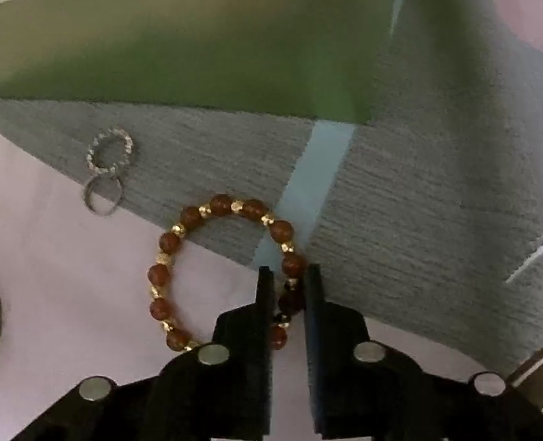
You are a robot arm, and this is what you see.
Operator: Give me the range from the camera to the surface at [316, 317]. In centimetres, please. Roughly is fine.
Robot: around 10 cm
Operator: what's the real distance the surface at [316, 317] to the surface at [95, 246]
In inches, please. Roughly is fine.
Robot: around 4 in
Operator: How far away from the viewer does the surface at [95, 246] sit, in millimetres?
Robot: around 142 mm
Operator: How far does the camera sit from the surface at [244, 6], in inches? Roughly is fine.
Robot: around 4 in
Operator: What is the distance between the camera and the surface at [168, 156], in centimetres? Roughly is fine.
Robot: around 15 cm
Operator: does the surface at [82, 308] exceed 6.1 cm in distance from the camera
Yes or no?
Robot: yes
